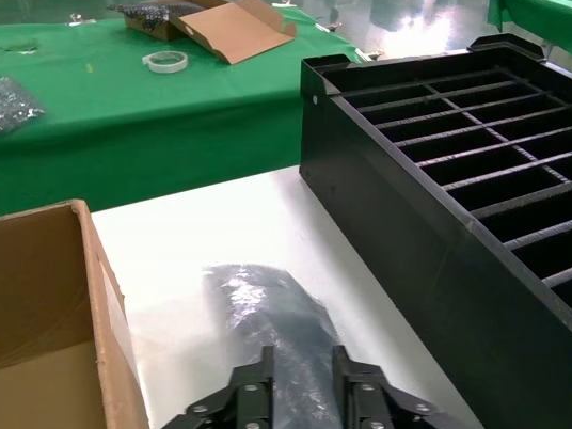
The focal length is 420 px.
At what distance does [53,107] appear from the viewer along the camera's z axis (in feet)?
2.458

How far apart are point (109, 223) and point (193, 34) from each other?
2.012 ft

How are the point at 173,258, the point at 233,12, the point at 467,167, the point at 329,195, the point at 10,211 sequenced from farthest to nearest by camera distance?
1. the point at 233,12
2. the point at 10,211
3. the point at 329,195
4. the point at 173,258
5. the point at 467,167

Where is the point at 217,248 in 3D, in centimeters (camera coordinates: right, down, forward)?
(-7.8, 3.8, 47.9)

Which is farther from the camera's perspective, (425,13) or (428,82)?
(425,13)

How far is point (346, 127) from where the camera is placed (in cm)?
42.6

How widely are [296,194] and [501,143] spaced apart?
0.250m

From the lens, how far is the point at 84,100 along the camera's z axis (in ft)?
2.537

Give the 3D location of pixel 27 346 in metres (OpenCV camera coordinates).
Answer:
(-0.220, 0.112, 0.357)

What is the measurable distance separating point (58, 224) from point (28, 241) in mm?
23

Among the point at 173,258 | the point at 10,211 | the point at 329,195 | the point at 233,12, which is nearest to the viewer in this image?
the point at 173,258

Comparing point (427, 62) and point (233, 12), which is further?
point (233, 12)

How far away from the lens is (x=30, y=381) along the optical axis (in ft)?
1.156

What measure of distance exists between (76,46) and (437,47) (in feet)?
9.278

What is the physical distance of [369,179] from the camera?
0.411 meters

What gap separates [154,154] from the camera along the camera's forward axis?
0.794m

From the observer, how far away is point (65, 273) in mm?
324

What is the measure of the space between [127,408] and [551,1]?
67.51 inches

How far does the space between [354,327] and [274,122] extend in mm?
559

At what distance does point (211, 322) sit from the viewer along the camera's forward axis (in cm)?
40.5

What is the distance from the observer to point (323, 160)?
0.500m

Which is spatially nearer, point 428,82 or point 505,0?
point 428,82

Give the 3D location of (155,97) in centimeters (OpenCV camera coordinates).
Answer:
(-24.8, -22.2, 79.3)
